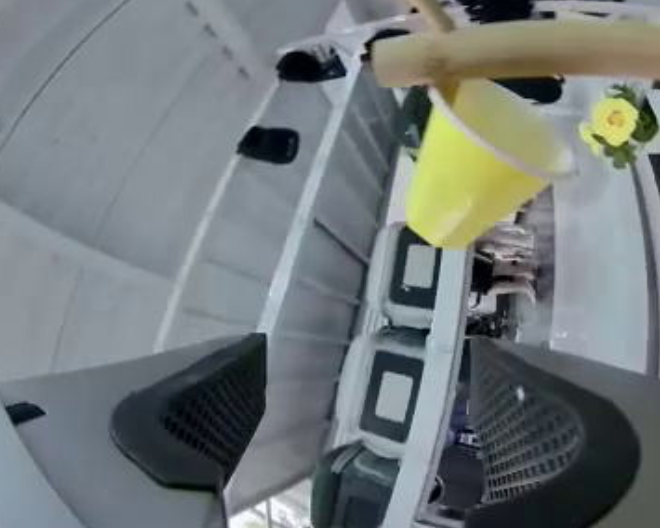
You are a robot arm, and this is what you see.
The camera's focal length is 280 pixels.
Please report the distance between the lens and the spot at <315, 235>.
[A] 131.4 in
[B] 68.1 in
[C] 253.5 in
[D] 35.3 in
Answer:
D
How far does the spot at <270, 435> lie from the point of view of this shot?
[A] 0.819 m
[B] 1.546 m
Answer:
A
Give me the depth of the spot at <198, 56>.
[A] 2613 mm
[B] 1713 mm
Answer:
B
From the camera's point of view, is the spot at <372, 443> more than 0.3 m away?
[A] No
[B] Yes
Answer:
B
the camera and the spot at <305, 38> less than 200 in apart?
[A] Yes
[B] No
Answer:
A
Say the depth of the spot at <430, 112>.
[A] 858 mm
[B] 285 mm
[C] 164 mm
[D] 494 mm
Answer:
A
